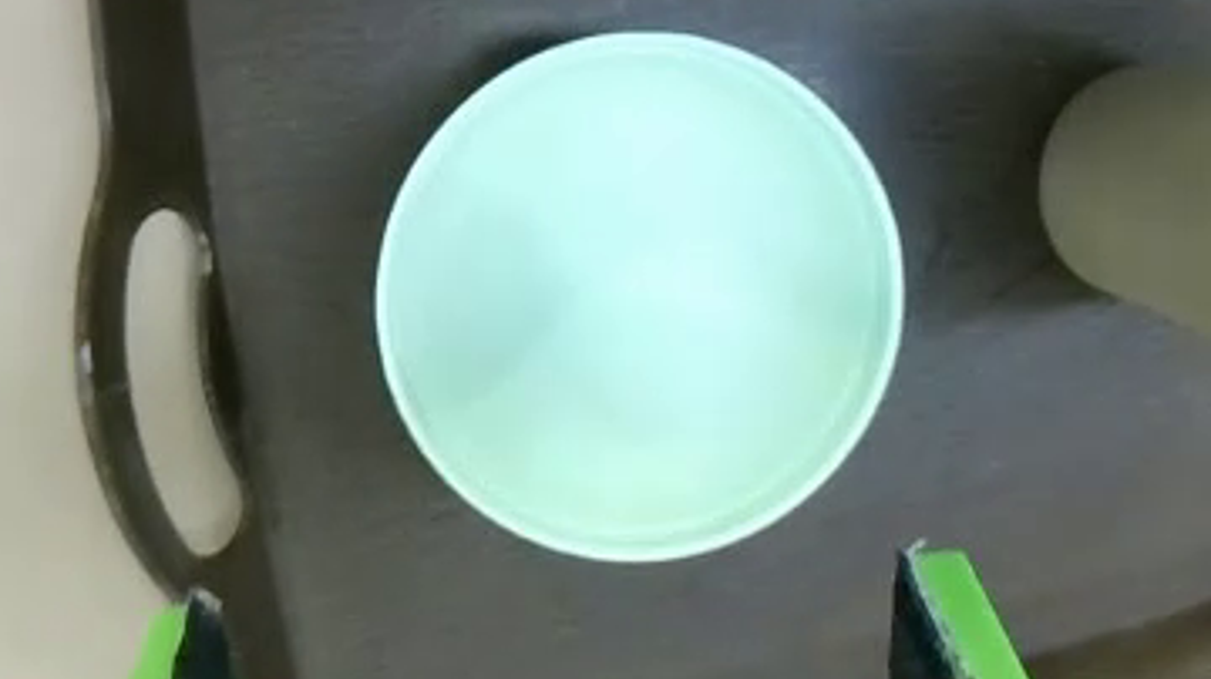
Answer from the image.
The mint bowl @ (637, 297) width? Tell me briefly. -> I'd say 11.5 cm.
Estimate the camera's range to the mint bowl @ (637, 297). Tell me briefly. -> 30.3 cm from the camera.
